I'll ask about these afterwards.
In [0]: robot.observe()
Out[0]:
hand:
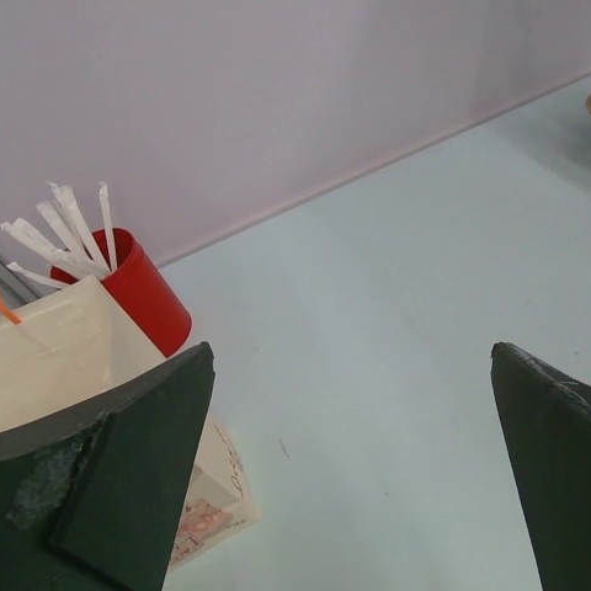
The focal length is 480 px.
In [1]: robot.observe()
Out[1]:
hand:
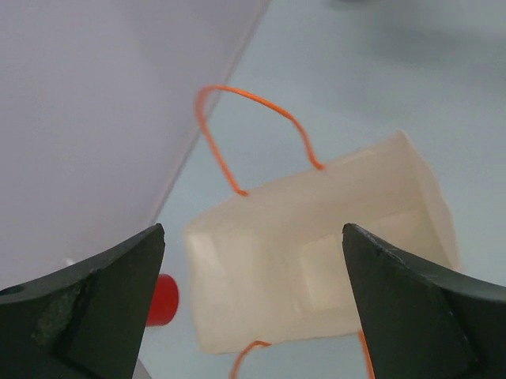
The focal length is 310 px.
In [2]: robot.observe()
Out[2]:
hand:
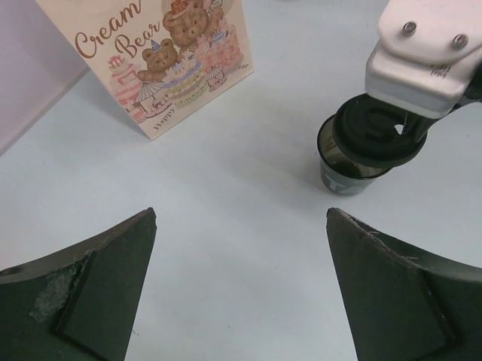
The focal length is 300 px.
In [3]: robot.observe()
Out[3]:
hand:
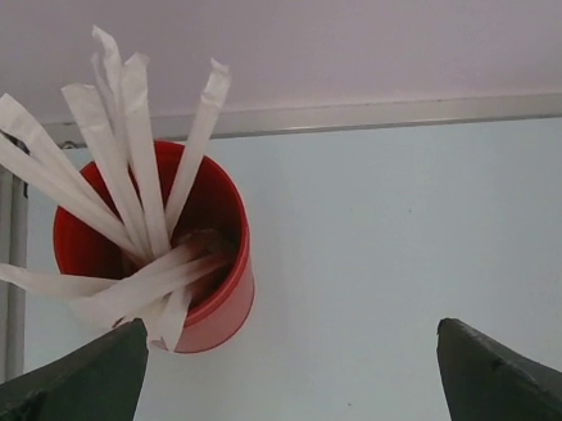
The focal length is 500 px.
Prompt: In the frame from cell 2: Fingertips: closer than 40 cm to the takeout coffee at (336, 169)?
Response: Yes

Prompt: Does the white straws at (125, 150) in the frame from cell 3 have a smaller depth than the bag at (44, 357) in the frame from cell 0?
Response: Yes

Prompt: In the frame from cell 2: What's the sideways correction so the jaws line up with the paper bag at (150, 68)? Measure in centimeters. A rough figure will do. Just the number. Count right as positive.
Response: -12

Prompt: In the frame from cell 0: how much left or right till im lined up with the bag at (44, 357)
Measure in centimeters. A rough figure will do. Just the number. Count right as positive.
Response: -24

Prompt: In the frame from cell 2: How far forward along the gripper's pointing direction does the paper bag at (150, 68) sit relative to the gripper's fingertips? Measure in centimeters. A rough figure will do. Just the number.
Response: 27

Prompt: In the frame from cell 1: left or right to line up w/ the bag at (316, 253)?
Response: right

